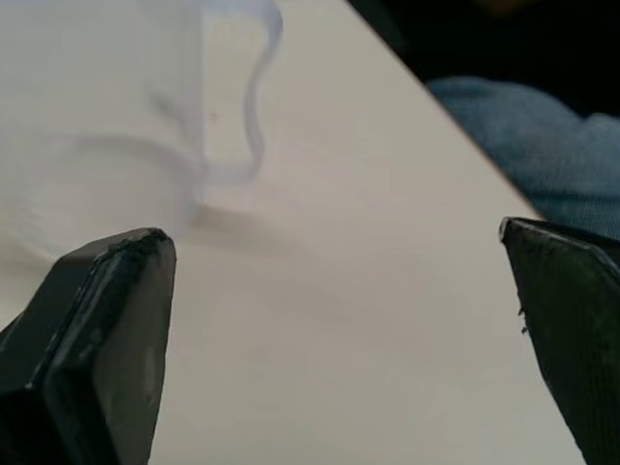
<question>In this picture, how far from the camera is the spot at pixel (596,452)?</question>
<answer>7.0 cm.</answer>
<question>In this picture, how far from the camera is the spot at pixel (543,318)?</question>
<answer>8.6 cm.</answer>
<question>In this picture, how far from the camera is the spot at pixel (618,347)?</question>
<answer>6.7 cm.</answer>
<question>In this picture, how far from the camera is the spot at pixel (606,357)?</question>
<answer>6.9 cm.</answer>
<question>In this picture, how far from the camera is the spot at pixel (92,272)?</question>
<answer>6.8 cm.</answer>
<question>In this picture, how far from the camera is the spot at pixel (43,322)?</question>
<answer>6.0 cm.</answer>
